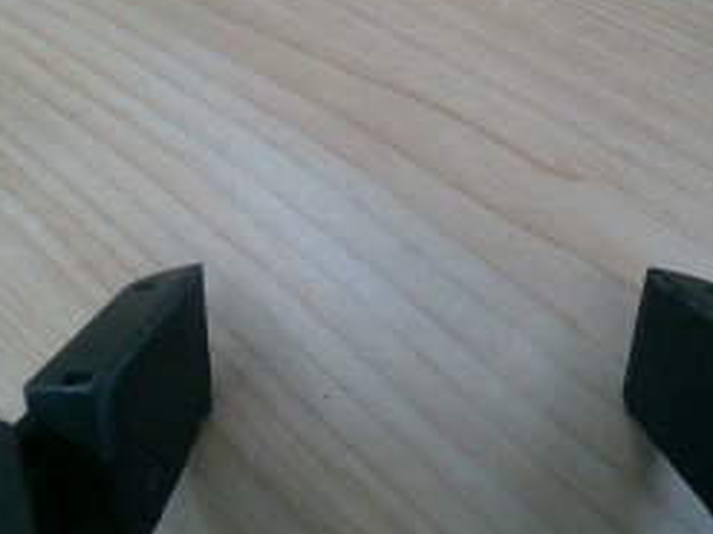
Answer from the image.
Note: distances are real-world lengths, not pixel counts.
Going straight from the spot at (x=688, y=353) to the spot at (x=650, y=145) covers 2.6 in.
Going straight from the spot at (x=241, y=50) to the spot at (x=79, y=64) covers 1.4 in.
Going straight from the spot at (x=503, y=191) to the spot at (x=316, y=64) covers 2.1 in.
The camera is separated from the spot at (x=316, y=64) by 5.6 in.
